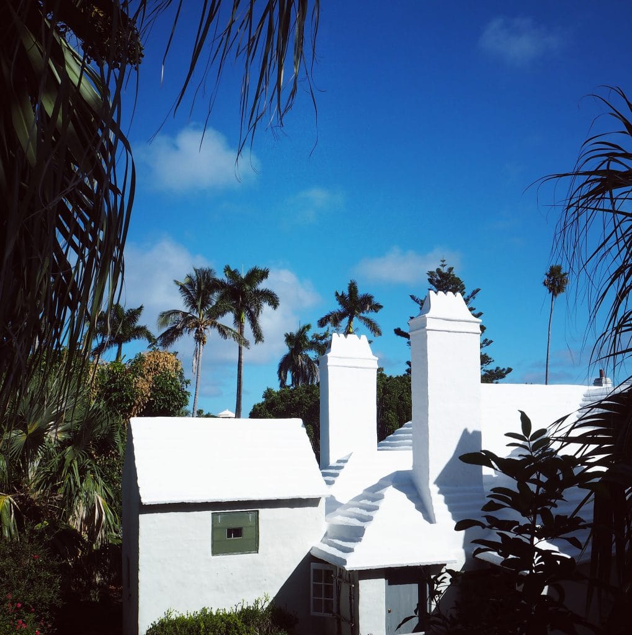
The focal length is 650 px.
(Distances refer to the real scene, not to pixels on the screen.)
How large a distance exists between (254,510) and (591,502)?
19.2 ft

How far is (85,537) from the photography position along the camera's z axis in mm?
15383

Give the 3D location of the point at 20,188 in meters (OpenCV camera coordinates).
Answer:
(-1.17, -0.51, 2.57)

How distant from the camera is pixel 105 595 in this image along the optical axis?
16.0 m

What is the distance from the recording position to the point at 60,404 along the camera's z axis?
108 inches

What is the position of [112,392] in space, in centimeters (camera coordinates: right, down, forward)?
(-647, 238, 2069)

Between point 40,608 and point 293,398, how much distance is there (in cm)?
3163

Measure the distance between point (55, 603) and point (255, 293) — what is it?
30.9m

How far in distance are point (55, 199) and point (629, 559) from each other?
13.0 feet

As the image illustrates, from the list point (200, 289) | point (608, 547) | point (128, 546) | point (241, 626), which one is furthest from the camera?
point (200, 289)

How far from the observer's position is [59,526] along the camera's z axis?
14039 millimetres

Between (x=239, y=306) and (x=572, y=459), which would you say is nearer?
(x=572, y=459)

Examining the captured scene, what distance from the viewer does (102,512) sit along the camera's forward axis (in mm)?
14828

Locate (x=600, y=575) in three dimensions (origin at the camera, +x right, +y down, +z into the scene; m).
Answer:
(2.04, 1.85, 4.68)

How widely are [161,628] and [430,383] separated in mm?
6194

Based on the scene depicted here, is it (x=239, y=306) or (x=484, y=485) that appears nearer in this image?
(x=484, y=485)

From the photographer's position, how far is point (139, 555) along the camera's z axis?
37.1ft

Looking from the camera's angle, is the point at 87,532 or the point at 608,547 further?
the point at 87,532

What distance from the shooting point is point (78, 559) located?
48.8 feet

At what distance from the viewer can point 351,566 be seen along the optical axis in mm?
10117

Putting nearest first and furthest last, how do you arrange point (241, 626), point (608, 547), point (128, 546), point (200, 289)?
1. point (608, 547)
2. point (241, 626)
3. point (128, 546)
4. point (200, 289)

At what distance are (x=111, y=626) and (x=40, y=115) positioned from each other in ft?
48.7

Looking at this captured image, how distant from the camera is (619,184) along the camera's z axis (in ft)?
14.7
